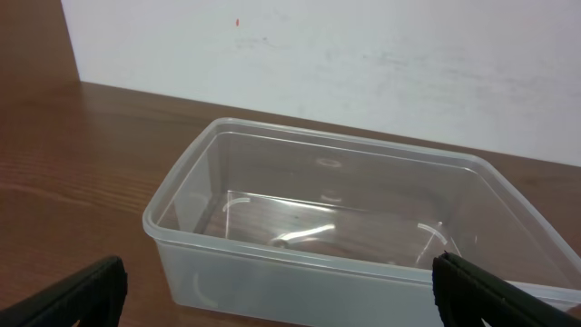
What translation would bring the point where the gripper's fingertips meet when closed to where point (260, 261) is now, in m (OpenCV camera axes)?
(-0.021, 0.032, 0.104)

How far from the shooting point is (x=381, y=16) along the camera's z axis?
1.639 ft

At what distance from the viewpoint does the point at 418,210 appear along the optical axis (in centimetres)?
37.9

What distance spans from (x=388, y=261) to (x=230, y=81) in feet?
1.495

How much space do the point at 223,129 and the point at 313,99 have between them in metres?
0.303

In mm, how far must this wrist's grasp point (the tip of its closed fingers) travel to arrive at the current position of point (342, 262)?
113

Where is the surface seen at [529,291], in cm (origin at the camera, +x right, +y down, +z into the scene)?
(16.1, 8.6, 19.8)

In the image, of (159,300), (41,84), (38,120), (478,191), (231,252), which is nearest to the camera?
(231,252)

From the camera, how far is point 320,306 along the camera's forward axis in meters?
0.227

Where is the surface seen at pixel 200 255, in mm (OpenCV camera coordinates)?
(-64, 63, 204)

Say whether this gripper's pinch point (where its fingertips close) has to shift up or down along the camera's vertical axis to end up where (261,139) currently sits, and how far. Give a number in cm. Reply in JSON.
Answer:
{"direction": "up", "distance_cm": 6.2}

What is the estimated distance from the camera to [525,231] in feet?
0.844

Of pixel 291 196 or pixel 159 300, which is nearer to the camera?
pixel 159 300

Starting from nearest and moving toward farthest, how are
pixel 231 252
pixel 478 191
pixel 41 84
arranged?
pixel 231 252
pixel 478 191
pixel 41 84

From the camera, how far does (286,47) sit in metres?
0.549

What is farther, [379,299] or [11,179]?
[11,179]

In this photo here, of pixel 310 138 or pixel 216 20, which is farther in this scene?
pixel 216 20

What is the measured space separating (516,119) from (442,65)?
187 mm

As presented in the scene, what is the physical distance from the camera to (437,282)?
0.085 metres

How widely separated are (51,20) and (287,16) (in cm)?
45.9

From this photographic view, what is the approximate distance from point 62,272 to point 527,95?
731 mm

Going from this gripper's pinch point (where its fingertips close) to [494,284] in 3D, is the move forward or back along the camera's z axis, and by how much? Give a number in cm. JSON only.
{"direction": "back", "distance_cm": 2.7}

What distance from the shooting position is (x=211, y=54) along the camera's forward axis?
0.576 metres

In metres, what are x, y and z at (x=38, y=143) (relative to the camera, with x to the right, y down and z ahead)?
(-0.374, -0.030, 0.430)

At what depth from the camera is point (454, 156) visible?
0.340m

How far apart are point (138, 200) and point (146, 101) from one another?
0.325 meters

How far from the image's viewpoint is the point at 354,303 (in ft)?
0.723
